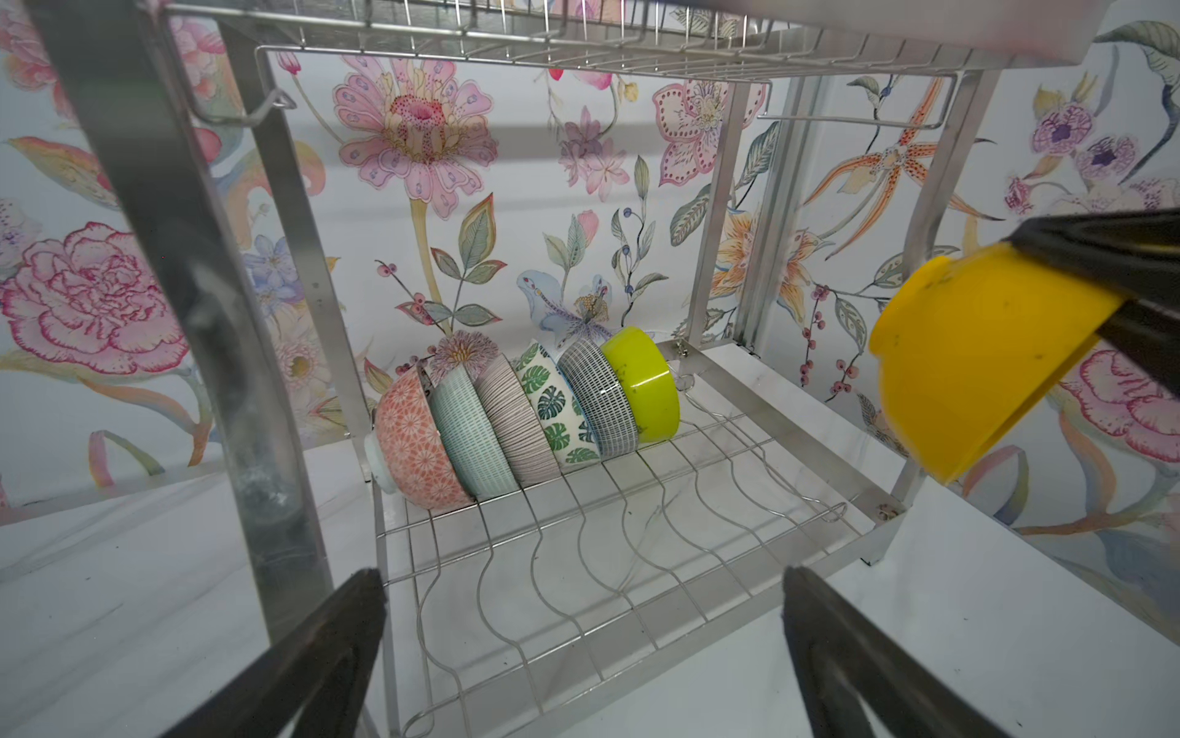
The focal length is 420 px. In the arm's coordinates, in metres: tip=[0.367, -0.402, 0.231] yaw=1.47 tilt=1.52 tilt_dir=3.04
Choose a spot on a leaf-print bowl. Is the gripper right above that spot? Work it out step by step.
Leaf-print bowl: at (542, 382)
Spot straight below the gripper: below the image
Offset right in the image ≈ -0.026 m
Offset up in the image ≈ 0.227 m
Image right, in the arm's axes = (cos(yaw), sin(yaw)) = (cos(1.47), sin(1.47)) = (0.101, 0.995)
Image up, in the arm's axes = (-sin(yaw), cos(yaw)) = (-0.995, 0.101)
Move = offset right · image right + offset up · image up = -0.026 · (0.101, 0.995) + 0.227 · (-0.995, 0.101) = (-0.228, -0.003) m
Goal = tip + move = (0.367, -0.402) + (-0.228, -0.003) = (0.139, -0.405) m
Length of the move = √((-0.228)² + (-0.003)²) = 0.228 m
Lined up (within 0.02 m)? 0.228 ≥ 0.02, so no
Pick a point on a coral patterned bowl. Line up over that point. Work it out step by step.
Coral patterned bowl: at (415, 459)
Spot straight below the gripper: below the image
Offset right in the image ≈ -0.110 m
Offset up in the image ≈ 0.164 m
Image right, in the arm's axes = (cos(yaw), sin(yaw)) = (cos(1.47), sin(1.47)) = (0.101, 0.995)
Image up, in the arm's axes = (-sin(yaw), cos(yaw)) = (-0.995, 0.101)
Move = offset right · image right + offset up · image up = -0.110 · (0.101, 0.995) + 0.164 · (-0.995, 0.101) = (-0.174, -0.093) m
Goal = tip + move = (0.367, -0.402) + (-0.174, -0.093) = (0.193, -0.495) m
Length of the move = √((-0.174)² + (-0.093)²) = 0.197 m
Lined up to begin with (within 0.02 m)? 0.197 ≥ 0.02, so no
